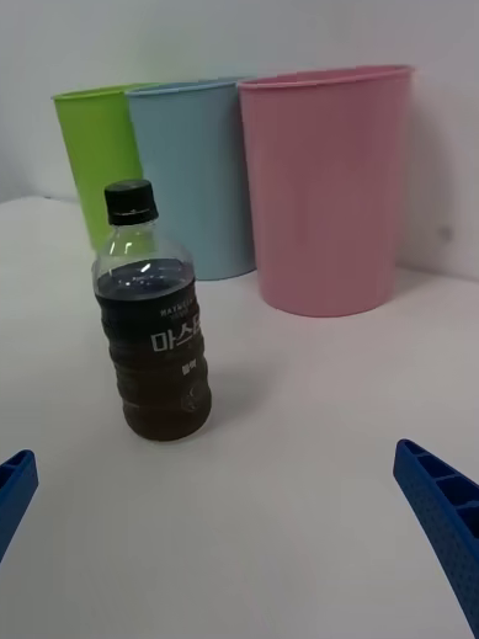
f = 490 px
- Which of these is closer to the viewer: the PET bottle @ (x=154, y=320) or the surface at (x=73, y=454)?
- The PET bottle @ (x=154, y=320) is in front.
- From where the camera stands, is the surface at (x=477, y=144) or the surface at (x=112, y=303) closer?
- The surface at (x=112, y=303), it seems.
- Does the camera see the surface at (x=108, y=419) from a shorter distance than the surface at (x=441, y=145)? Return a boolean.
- True
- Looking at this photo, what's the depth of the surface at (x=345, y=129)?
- Its depth is about 40.8 cm.
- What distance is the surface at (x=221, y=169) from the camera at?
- That's 53.5 cm.
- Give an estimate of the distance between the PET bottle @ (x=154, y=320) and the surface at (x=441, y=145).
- Looks like 37.9 cm.
